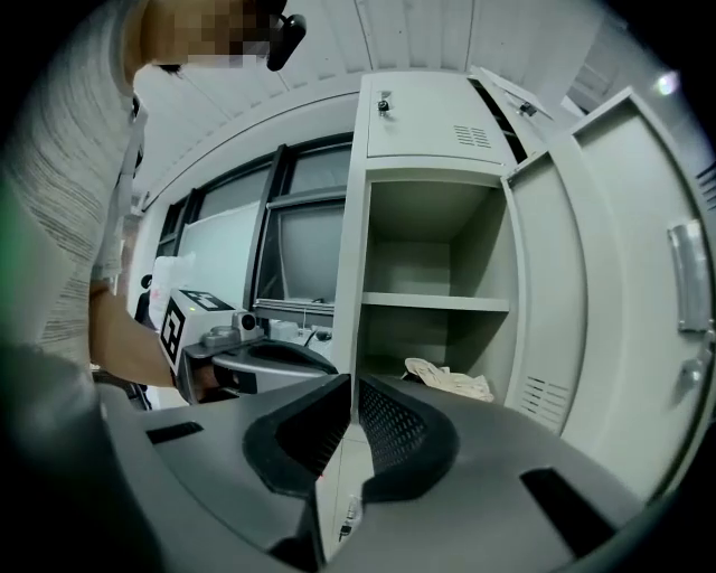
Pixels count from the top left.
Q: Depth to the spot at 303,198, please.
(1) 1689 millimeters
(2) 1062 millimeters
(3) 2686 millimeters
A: 2
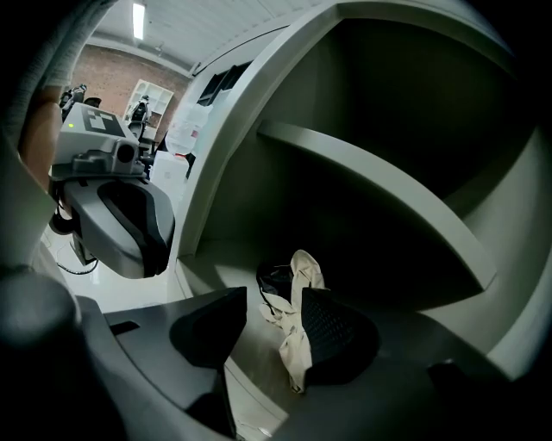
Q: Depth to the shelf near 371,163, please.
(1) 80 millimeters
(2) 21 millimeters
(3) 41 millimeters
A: 1
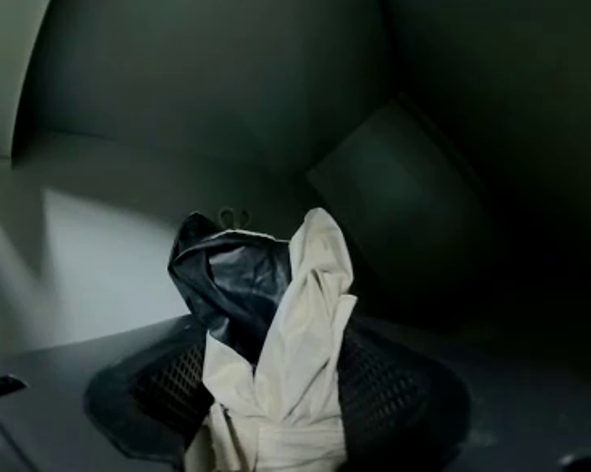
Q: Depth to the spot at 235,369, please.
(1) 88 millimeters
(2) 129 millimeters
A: 1
